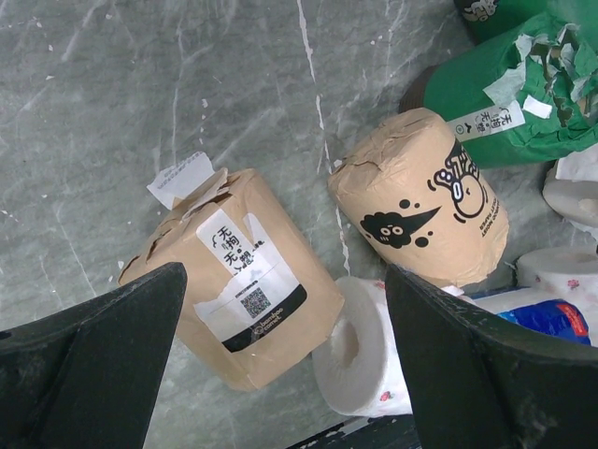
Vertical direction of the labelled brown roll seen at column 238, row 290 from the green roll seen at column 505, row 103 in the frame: down
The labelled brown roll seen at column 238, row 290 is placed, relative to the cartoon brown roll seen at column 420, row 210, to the left in this shot.
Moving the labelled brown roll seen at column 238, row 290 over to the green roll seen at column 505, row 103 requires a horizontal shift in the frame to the right.
